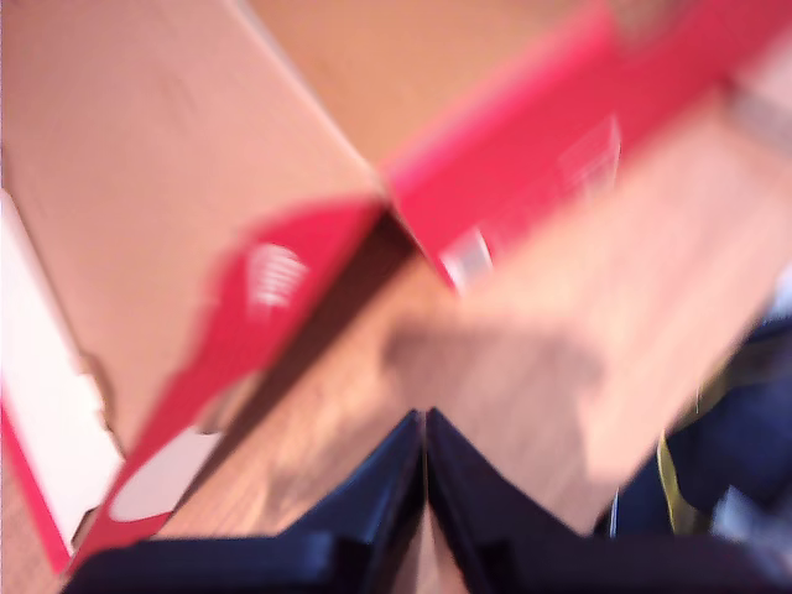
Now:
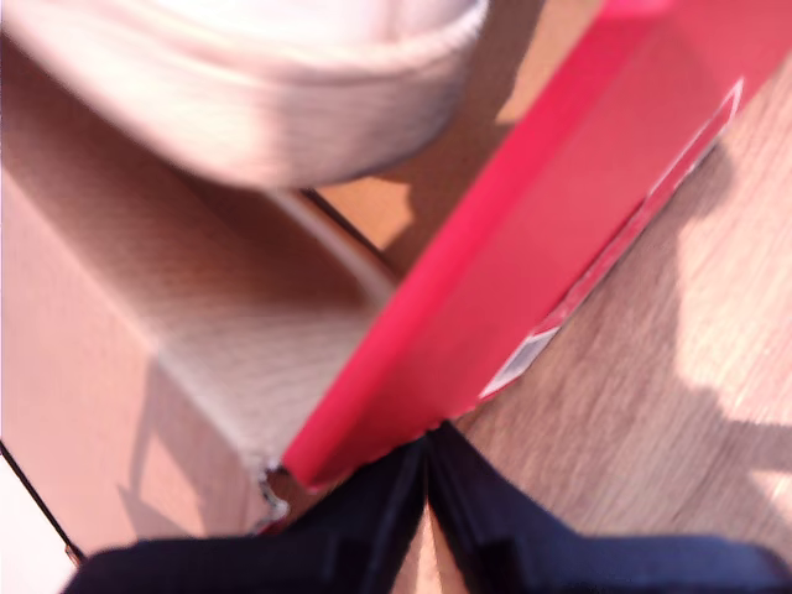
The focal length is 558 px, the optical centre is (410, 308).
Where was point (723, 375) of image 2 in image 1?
[555, 305]
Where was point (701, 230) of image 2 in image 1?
[556, 219]
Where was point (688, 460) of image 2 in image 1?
[526, 356]
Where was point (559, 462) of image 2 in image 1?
[445, 352]
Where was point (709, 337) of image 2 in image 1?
[551, 282]
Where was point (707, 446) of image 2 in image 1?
[538, 347]
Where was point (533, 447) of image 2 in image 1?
[430, 342]
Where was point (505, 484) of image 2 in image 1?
on the gripper
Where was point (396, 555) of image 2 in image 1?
on the gripper
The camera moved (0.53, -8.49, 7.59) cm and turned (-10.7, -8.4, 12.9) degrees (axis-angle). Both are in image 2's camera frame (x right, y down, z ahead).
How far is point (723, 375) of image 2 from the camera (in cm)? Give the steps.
In image 1: (555, 305)
Lens distortion: small
Without the rotation = (555, 305) rotated by (10.7, 8.4, -12.9) degrees = (634, 152)
Parallax in y = 152 − 375 = -223 px
Pixels from centre = 152 − 308 = -156 px
Depth = (focal length × move down − pixels from centre × move ahead) / parallax = (558 × (-8.49) − (-156) × 7.59) / (-223) = (-4737.42 − (-1184.04)) / (-223) = -3553.38 / (-223) = 15.9 cm
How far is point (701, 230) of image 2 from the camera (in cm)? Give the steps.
In image 1: (556, 219)
Lens distortion: small
Without the rotation = (556, 219) rotated by (10.7, 8.4, -12.9) degrees = (619, 56)
Parallax in y = 56 − 230 = -174 px
Pixels from centre = 56 − 308 = -252 px
Depth = (focal length × move down − pixels from centre × move ahead) / parallax = (558 × (-8.49) − (-252) × 7.59) / (-174) = (-4737.42 − (-1912.68)) / (-174) = -2824.74 / (-174) = 16.2 cm
